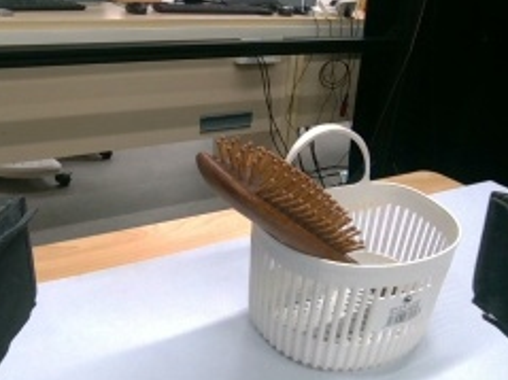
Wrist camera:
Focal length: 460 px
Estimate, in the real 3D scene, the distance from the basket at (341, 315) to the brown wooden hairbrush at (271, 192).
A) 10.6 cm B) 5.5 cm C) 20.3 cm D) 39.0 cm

A

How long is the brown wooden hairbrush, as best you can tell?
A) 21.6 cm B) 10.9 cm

B

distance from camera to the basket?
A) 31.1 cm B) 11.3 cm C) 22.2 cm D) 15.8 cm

A

